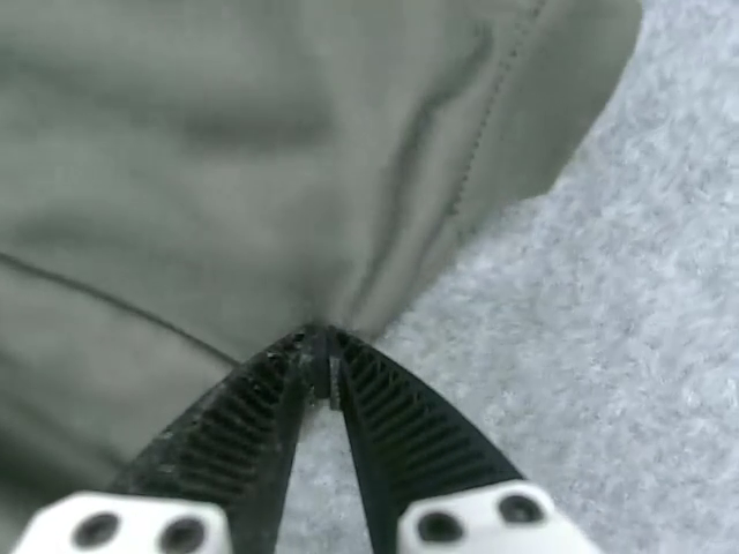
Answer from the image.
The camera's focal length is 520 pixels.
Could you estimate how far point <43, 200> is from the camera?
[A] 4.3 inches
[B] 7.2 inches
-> [A] 4.3 inches
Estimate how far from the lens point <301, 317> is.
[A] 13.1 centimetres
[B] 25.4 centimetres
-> [A] 13.1 centimetres
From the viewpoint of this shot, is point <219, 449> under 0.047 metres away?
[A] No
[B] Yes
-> [A] No
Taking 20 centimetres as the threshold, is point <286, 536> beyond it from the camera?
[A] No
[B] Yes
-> [A] No
